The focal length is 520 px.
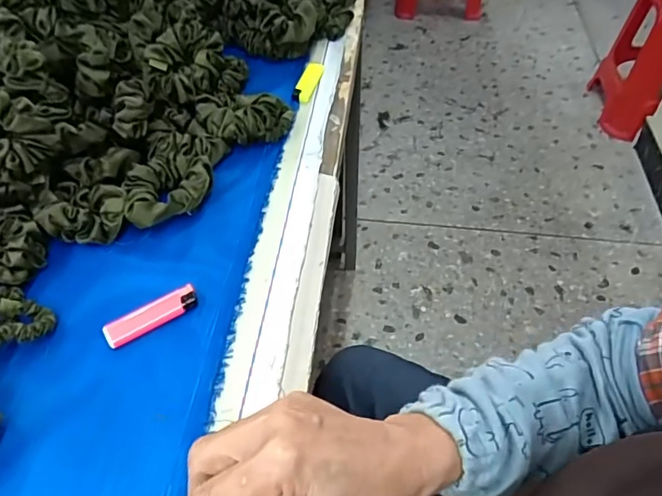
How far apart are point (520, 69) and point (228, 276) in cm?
242.0

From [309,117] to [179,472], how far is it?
0.446m

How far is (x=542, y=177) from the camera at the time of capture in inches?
73.59

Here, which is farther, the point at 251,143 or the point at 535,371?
the point at 251,143

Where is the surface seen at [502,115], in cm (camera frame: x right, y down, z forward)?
(71.5, -55.3, 214.4)

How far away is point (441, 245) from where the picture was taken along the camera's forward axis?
1601 millimetres

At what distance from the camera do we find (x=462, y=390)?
330mm

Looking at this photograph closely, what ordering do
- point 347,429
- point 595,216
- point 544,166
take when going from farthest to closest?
point 544,166
point 595,216
point 347,429

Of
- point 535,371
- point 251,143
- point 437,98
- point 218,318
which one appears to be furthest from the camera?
point 437,98

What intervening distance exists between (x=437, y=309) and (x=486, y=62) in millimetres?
1644

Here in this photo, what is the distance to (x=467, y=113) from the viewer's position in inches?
85.47

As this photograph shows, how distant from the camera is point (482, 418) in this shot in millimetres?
303

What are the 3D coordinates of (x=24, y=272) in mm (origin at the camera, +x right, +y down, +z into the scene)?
(-285, 22, 492)

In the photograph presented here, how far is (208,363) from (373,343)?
95.3cm

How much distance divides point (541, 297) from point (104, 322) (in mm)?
1282

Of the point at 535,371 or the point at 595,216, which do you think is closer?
the point at 535,371

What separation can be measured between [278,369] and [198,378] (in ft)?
0.214

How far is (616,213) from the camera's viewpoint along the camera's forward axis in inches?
68.39

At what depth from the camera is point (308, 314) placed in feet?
1.564

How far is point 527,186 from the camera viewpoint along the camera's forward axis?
5.991 ft

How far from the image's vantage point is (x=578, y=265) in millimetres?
1565

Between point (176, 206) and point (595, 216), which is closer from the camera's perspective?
point (176, 206)

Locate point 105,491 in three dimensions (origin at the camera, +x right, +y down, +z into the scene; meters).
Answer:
(-0.162, 0.175, 0.379)
